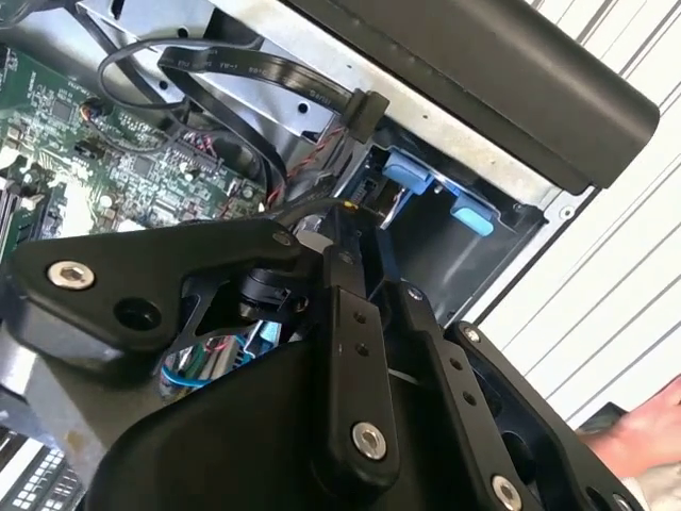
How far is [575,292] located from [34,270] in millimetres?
377

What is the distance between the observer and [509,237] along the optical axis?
6.60 inches

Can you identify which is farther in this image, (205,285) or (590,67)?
(590,67)

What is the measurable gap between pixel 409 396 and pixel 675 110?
31.4cm

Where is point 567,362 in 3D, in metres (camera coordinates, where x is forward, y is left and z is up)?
(0.385, -0.210, -0.100)

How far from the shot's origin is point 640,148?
0.137 metres

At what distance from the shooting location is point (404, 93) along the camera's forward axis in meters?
0.130

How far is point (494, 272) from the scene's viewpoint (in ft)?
0.550

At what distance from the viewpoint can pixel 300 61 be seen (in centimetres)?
12.8

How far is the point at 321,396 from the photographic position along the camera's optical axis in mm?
72

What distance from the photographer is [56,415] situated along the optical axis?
6.5cm

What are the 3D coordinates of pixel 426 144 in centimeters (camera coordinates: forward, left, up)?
(15.3, -3.2, 4.0)

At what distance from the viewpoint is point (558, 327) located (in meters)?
0.367

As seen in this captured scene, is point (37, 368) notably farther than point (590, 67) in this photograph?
No

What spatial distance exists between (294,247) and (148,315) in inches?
1.81

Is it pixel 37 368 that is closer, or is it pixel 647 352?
pixel 37 368

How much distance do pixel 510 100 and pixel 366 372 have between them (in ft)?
0.324
